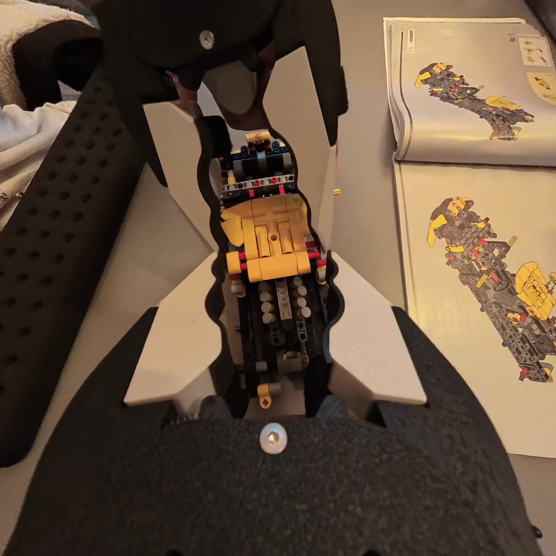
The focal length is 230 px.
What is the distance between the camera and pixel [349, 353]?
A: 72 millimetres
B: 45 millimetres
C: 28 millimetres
A
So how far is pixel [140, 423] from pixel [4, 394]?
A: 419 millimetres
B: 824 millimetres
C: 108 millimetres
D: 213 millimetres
D
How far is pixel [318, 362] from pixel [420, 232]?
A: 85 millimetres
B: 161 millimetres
B
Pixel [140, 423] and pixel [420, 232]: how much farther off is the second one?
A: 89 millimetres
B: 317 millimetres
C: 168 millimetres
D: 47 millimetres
C
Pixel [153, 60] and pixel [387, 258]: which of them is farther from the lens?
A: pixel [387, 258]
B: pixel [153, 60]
A
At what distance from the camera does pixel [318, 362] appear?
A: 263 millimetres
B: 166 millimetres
B
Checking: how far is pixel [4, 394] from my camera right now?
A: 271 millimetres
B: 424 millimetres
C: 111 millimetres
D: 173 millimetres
D
